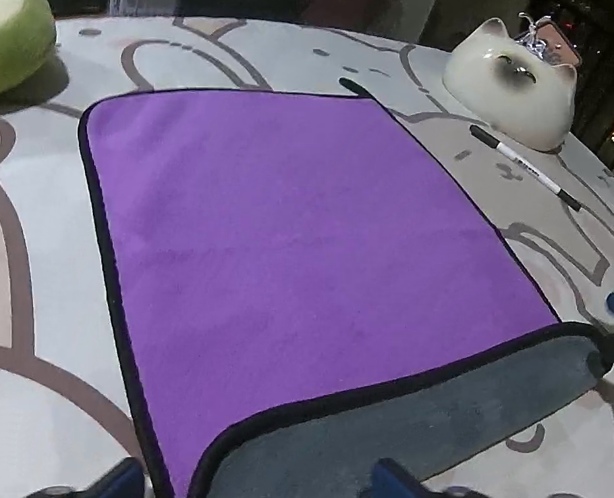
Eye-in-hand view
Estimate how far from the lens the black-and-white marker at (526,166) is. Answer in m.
0.514
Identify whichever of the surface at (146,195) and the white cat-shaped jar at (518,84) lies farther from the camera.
white cat-shaped jar at (518,84)
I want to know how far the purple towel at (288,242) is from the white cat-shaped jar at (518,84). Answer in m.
0.415
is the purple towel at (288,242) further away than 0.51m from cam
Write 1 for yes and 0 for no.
0
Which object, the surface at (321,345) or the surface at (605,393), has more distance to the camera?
surface at (605,393)
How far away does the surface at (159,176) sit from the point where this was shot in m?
0.304
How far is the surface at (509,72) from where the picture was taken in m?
0.540
